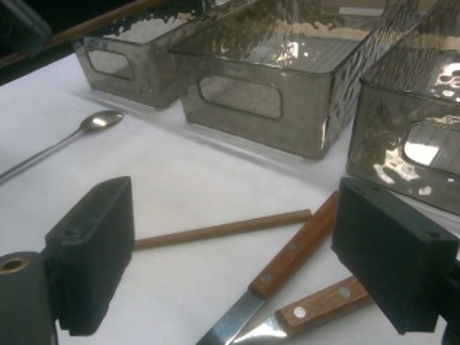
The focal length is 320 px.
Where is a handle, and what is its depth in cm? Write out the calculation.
Position in the image: (306, 240)
Endpoints: (292, 239), (309, 255)
Size in the image = √((309 − 292)² + (255 − 239)²) = 23 px
Physical size ≈ 1.3 cm
Depth = focal length × physical size ÷ size in the image = 320 × 1.3 ÷ 23 = 18.1 cm
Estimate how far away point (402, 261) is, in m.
0.073
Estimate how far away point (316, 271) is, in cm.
19.0
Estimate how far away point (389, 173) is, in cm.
21.4
